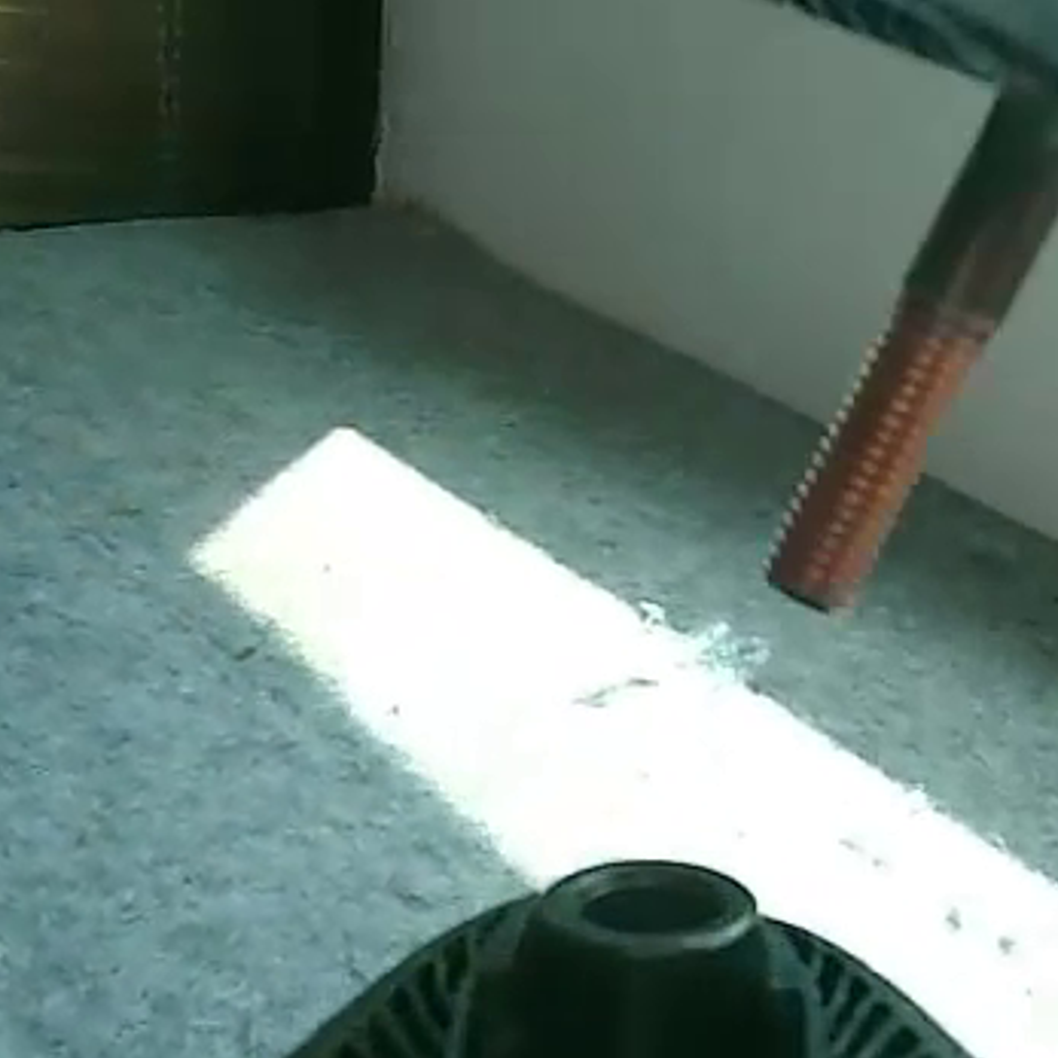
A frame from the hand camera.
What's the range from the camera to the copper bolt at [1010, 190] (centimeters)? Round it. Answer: 12
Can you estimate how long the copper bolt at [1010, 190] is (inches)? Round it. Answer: 2
